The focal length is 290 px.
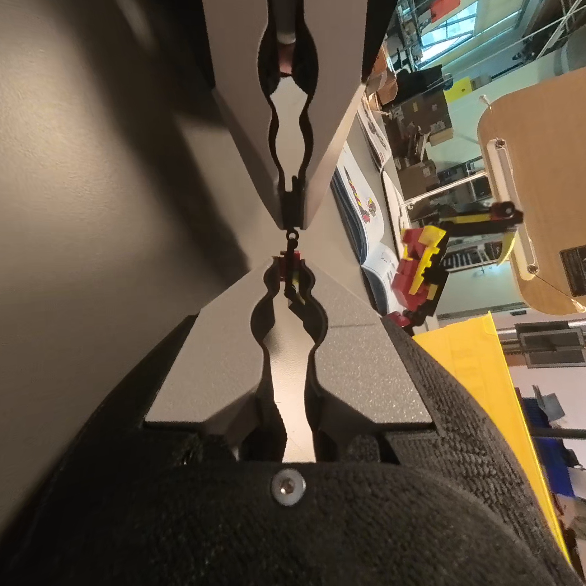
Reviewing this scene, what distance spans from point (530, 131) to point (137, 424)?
0.594m

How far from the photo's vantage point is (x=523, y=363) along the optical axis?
2559 mm

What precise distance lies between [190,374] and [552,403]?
9.229 feet

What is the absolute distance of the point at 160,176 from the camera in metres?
0.114

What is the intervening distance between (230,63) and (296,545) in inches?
5.81

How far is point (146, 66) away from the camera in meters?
0.119

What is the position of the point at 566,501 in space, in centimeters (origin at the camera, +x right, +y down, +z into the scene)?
(173.6, 132.3, 188.8)

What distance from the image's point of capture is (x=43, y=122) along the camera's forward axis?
8.3 cm

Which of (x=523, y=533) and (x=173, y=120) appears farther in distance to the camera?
(x=173, y=120)

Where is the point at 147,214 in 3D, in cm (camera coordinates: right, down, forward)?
(-5.4, -3.0, 10.7)

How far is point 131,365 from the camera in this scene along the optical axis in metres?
0.092

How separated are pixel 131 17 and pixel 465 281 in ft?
16.403

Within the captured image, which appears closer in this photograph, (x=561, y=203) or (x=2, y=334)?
(x=2, y=334)

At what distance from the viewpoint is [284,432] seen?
0.480 feet

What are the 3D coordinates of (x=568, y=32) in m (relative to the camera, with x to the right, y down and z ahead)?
(4.310, -4.095, 4.474)

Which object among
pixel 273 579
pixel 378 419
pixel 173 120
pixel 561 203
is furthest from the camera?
pixel 561 203

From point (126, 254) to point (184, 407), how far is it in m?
0.058

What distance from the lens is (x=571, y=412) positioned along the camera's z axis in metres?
4.080

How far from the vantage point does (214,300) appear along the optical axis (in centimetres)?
10.4

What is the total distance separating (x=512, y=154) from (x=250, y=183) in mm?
467

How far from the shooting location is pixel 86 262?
0.283 ft

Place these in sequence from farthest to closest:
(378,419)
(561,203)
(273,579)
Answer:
1. (561,203)
2. (378,419)
3. (273,579)
